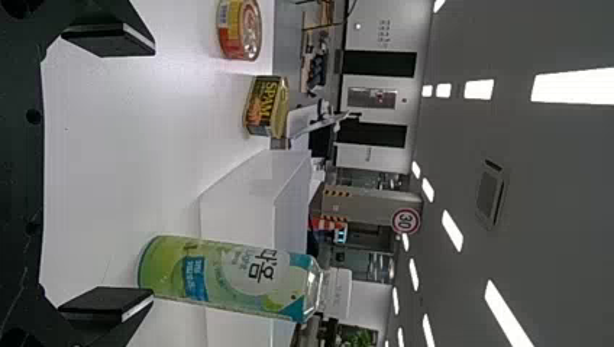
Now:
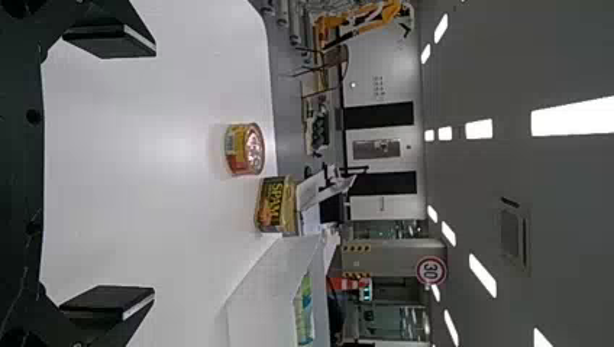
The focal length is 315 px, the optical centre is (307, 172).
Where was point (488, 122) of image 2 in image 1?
[490, 82]
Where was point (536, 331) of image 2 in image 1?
[489, 282]
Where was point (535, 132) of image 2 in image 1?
[534, 97]
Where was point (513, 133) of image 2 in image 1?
[512, 96]
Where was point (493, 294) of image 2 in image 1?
[458, 248]
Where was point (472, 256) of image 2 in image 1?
[446, 213]
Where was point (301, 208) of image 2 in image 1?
[291, 136]
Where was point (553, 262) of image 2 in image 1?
[521, 224]
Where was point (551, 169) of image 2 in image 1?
[540, 137]
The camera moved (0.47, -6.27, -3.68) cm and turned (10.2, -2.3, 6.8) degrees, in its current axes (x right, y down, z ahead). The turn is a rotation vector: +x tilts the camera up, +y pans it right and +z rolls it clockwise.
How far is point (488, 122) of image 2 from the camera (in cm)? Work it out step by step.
Same point in image 1: (490, 82)
Lens distortion: small
With the camera's turn undone = (490, 82) rotated by (-10.2, 2.3, -6.8) degrees = (491, 118)
Disparity in y = 118 - 122 = -4 px, too small to triangulate
Estimated depth ≈ 451.2 cm
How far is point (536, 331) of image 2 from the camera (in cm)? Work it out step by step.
Same point in image 1: (489, 282)
Lens distortion: small
With the camera's turn undone = (489, 282) rotated by (-10.2, 2.3, -6.8) degrees = (538, 327)
Disparity in y = 327 - 331 = -4 px, too small to triangulate
Estimated depth ≈ 348.6 cm
